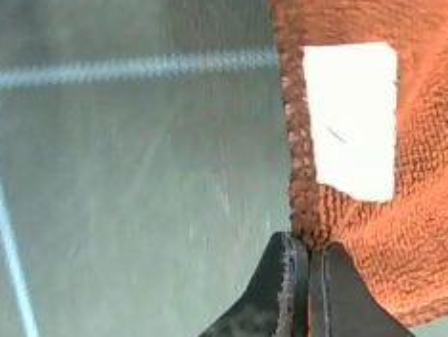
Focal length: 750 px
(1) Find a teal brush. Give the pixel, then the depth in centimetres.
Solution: I can't see the teal brush here.
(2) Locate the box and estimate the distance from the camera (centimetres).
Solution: I don't see the box anywhere in the frame.
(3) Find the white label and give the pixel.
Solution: (349,119)
